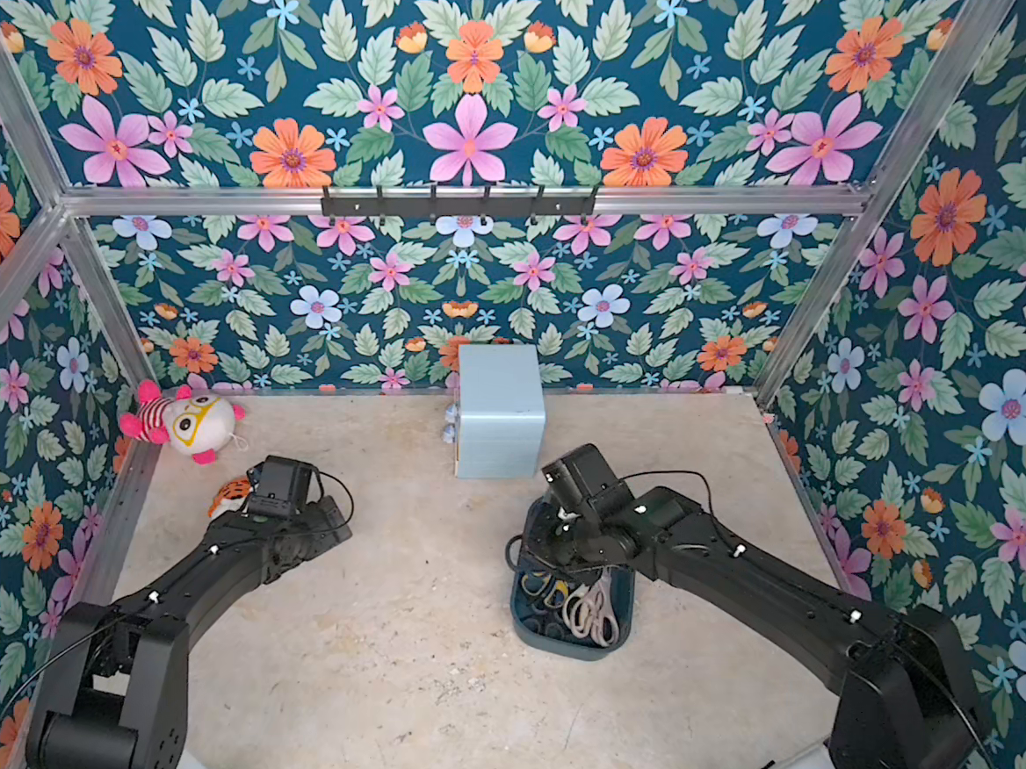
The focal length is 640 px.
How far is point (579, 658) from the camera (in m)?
0.899
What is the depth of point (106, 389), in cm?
113.7
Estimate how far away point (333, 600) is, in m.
0.967
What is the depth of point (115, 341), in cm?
114.3
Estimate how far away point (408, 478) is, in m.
1.110
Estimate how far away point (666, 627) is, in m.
0.942
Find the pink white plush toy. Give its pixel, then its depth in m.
(199, 426), 1.089 m
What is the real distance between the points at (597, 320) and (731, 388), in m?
0.321
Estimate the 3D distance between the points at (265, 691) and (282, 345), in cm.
61.0
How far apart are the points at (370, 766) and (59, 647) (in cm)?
48.0
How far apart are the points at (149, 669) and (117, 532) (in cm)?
67.7
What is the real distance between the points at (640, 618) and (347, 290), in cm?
70.8
